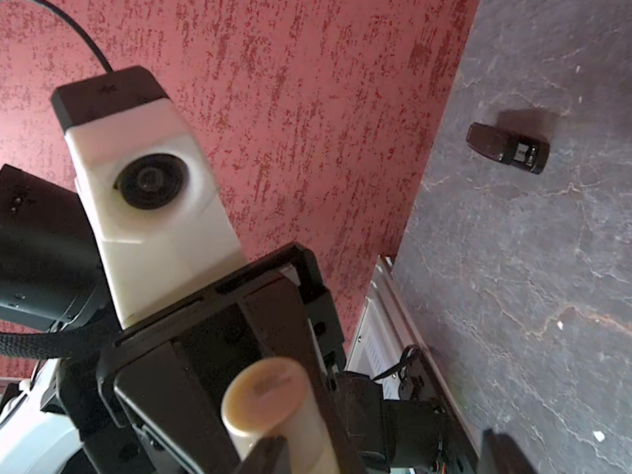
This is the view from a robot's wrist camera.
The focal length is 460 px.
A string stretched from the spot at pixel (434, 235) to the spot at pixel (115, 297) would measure 18.7 inches.
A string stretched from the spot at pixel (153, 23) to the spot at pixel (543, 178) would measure 19.6 inches.
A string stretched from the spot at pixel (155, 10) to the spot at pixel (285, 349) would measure 21.8 inches.
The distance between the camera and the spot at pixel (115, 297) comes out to 7.4 inches.
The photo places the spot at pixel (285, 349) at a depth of 6.4 inches.
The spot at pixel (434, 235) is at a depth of 23.6 inches.
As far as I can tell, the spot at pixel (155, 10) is 23.1 inches from the camera.
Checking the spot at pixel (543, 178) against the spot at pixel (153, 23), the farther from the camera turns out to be the spot at pixel (153, 23).
